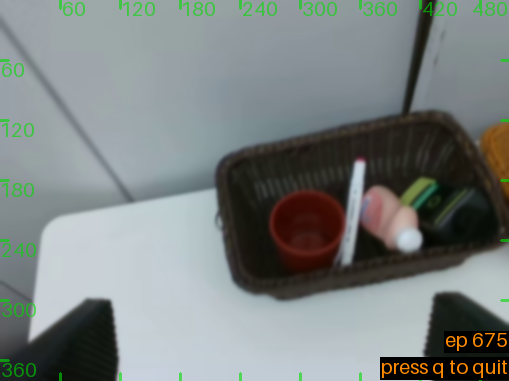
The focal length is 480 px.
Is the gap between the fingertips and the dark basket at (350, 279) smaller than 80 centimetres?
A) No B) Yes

B)

